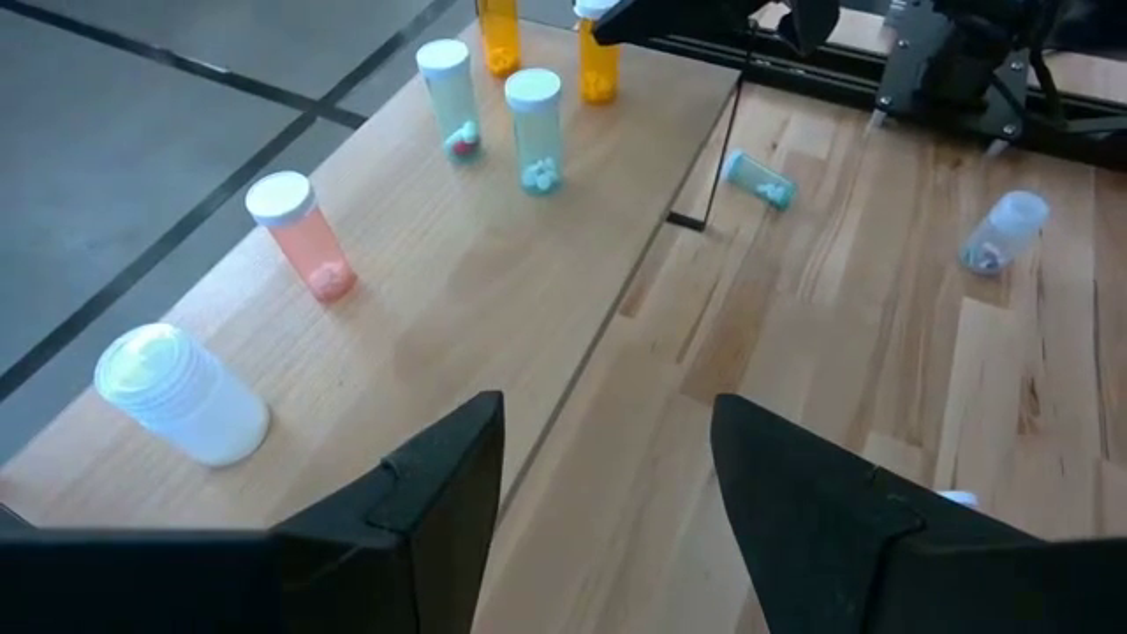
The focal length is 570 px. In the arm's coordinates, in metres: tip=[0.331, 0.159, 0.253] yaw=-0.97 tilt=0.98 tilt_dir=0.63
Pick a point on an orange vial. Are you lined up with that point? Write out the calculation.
Orange vial: at (499, 27)
Spot straight below the gripper: (609, 627)
Error right in the picture ≈ -0.055 m
Error up in the picture ≈ 0.302 m
Picture right, in the arm's axes = (cos(yaw), sin(yaw)) = (cos(-0.97), sin(-0.97)) = (0.565, -0.825)
Picture up, in the arm's axes = (-sin(yaw), cos(yaw)) = (0.825, 0.565)
Move = error right × picture right + error up × picture up = -0.055 × (0.565, -0.825) + 0.302 × (0.825, 0.565) = (0.218, 0.216) m
New position = tip + move = (0.331, 0.159) + (0.218, 0.216) = (0.549, 0.375) m
Distance to move = √(0.218² + 0.216²) = 0.307 m
Lined up (within 0.02 m)? 0.307 ≥ 0.02, so no
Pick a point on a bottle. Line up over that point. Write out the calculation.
Bottle: at (284, 208)
Spot straight below the gripper: (609, 627)
Error right in the picture ≈ -0.128 m
Error up in the picture ≈ 0.124 m
Picture right, in the arm's axes = (cos(yaw), sin(yaw)) = (cos(-0.97), sin(-0.97)) = (0.565, -0.825)
Picture up, in the arm's axes = (-sin(yaw), cos(yaw)) = (0.825, 0.565)
Move = error right × picture right + error up × picture up = -0.128 × (0.565, -0.825) + 0.124 × (0.825, 0.565) = (0.030, 0.176) m
New position = tip + move = (0.331, 0.159) + (0.030, 0.176) = (0.361, 0.335) m
Distance to move = √(0.030² + 0.176²) = 0.179 m
Lined up already (within 0.02 m)? 0.179 ≥ 0.02, so no
